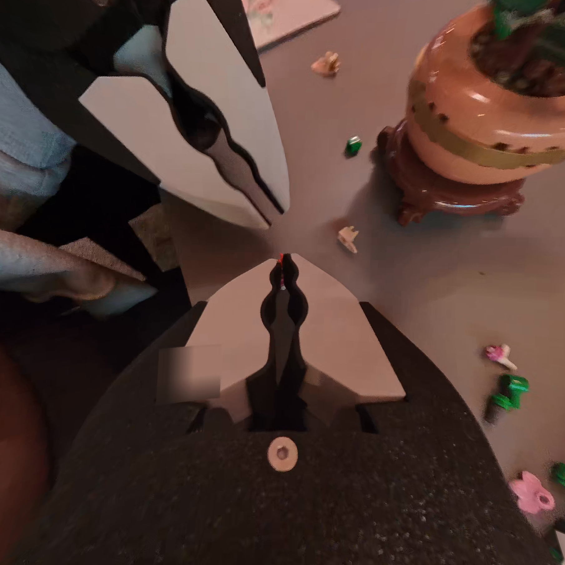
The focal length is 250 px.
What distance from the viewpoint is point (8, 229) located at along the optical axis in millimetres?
208

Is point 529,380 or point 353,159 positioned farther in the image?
point 353,159

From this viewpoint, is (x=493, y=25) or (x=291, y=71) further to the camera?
(x=291, y=71)

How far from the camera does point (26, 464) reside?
15.4 centimetres

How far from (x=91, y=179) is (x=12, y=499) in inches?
9.12

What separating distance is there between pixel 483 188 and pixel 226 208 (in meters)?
0.139

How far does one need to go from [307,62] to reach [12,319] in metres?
0.329

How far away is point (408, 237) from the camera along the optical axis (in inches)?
6.23

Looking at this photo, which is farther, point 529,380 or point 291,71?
point 291,71

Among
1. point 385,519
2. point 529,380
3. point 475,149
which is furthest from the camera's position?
point 529,380

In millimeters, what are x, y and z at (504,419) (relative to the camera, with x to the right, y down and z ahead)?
(111, 68, 126)

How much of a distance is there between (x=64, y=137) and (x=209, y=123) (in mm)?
117

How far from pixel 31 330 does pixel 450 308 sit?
1.047 ft

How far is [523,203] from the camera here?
0.159 metres

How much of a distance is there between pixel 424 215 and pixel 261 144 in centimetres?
10.2

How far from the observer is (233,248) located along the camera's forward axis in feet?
0.537

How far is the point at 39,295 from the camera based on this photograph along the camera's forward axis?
0.220 m

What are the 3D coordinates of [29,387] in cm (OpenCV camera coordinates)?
(-17.8, 7.3, 17.9)

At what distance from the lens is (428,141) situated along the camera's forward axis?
4.55 inches

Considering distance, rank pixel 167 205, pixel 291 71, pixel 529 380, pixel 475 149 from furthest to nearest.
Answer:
pixel 291 71
pixel 167 205
pixel 529 380
pixel 475 149

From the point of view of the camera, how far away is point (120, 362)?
0.239 meters

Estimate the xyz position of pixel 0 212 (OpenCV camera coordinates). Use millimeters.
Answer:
(-213, -53, 191)

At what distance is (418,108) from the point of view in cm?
11.3
